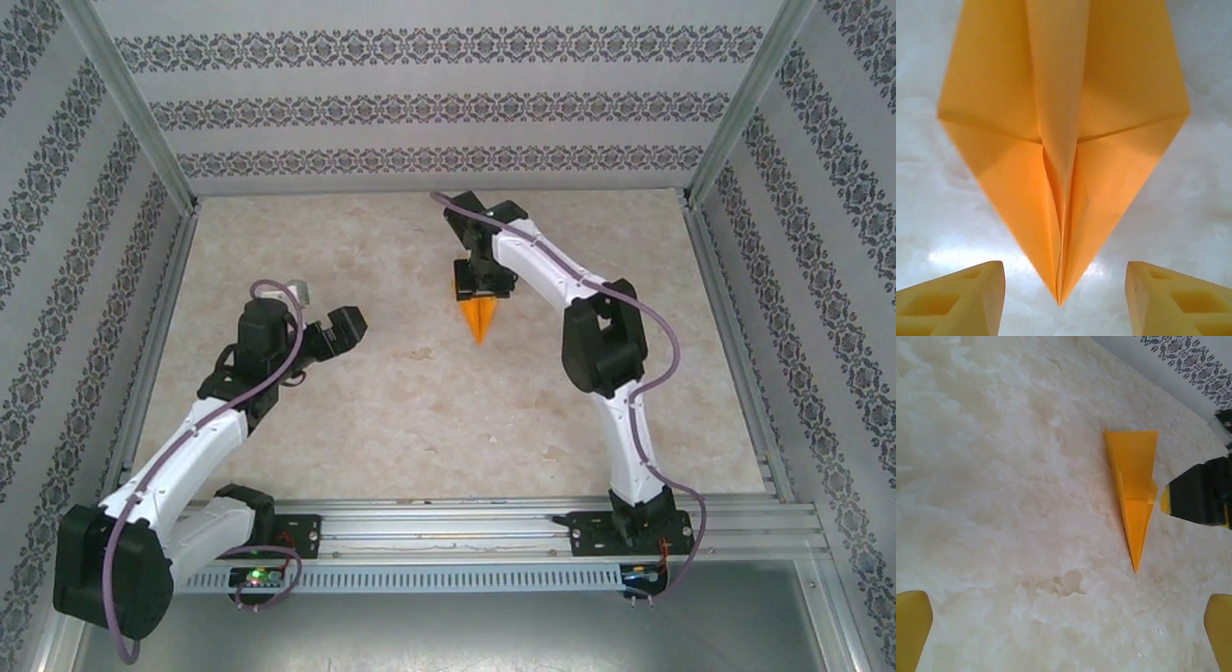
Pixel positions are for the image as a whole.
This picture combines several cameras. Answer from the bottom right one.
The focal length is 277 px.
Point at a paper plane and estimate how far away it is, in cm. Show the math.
Position in the image: (1135, 494)
Edge pixels: (1129, 551), (1131, 431)
Size in the image = √((1131 - 1129)² + (551 - 431)²) = 120 px
Real size ≈ 16.9 cm
Depth = focal length × real size / size in the image = 277 × 16.9 / 120 = 39.0 cm
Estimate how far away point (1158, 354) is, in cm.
56.3
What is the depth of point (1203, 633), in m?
0.42
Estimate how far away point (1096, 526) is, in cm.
34.8
